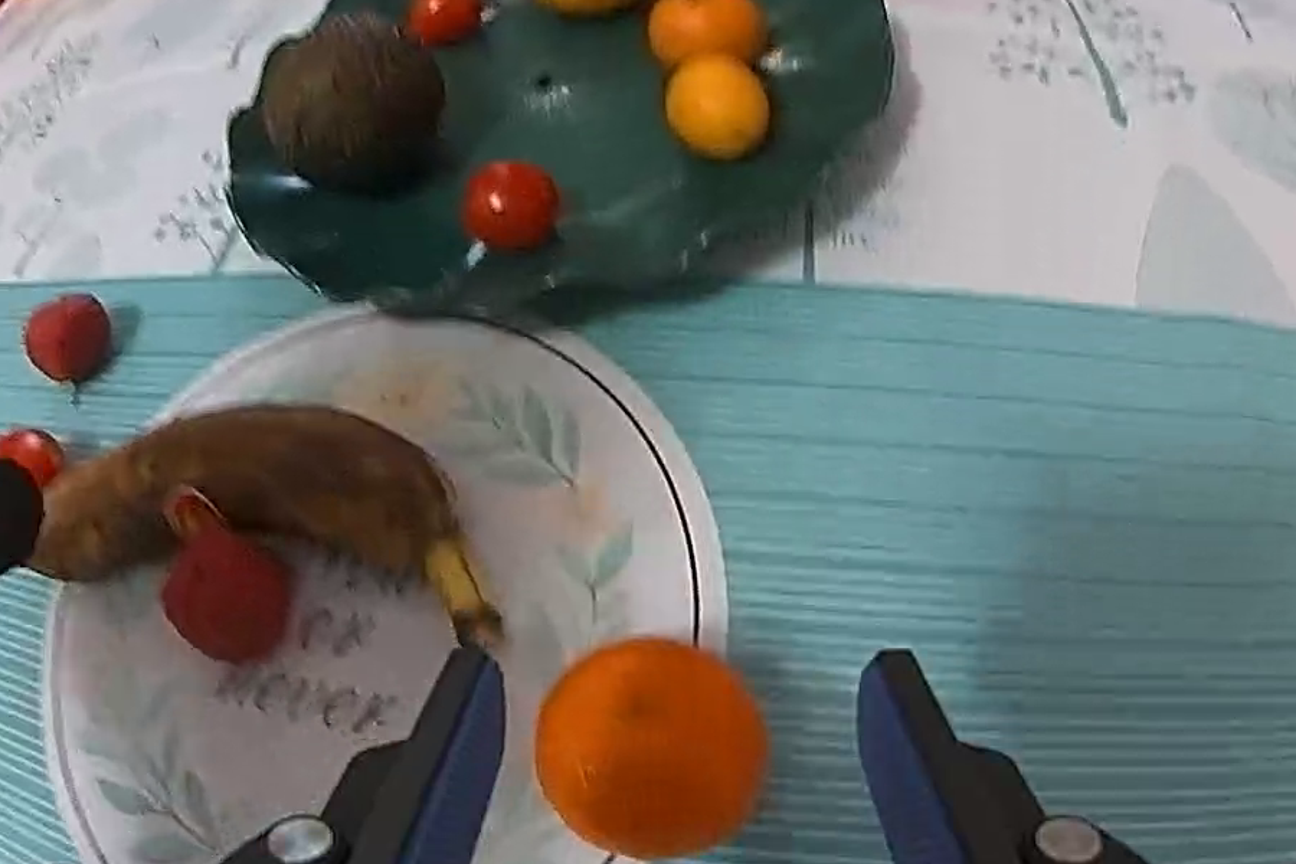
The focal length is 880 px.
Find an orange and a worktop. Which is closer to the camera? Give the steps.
Orange: pixel (651, 748), depth ≈ 15.6 cm
Worktop: pixel (1181, 488), depth ≈ 20.7 cm
Comparison: 15.6 < 20.7
Closer to the camera: orange
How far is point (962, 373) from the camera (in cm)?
23.2
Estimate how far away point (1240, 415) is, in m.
0.216
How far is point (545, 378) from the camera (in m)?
0.245
